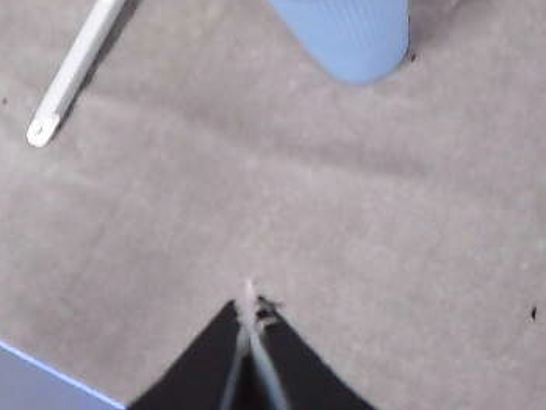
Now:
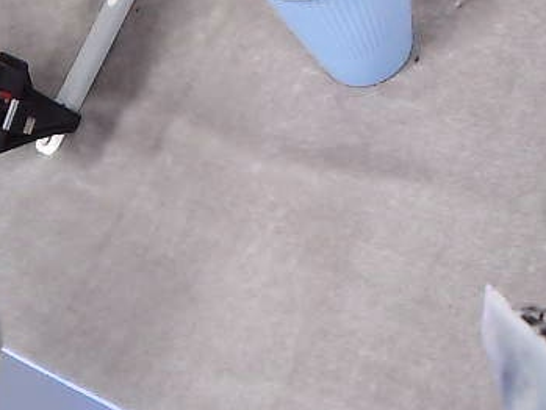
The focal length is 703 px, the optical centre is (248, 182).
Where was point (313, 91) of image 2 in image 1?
[310, 88]
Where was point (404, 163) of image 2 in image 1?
[399, 160]
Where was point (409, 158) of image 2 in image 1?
[404, 155]
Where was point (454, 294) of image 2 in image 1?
[447, 291]
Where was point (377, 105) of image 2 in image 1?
[373, 102]
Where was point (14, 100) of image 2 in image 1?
moved
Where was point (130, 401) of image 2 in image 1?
[122, 394]
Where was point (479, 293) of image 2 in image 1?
[472, 289]
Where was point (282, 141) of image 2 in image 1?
[278, 137]
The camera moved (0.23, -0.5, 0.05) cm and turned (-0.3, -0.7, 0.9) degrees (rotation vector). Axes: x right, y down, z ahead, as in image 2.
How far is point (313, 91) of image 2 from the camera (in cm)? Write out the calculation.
Same point in image 1: (310, 88)
Lens distortion: small
With the camera's turn undone = (310, 88) rotated by (0.3, 0.7, -0.9) degrees = (317, 83)
Disparity in y = 83 - 91 = -8 px, too small to triangulate
Depth: about 43.8 cm
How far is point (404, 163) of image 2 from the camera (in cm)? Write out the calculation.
Same point in image 1: (399, 160)
Lens distortion: small
With the camera's turn undone = (399, 160) rotated by (0.3, 0.7, -0.9) degrees = (408, 154)
Disparity in y = 154 - 163 = -9 px, too small to triangulate
Depth: about 39.8 cm
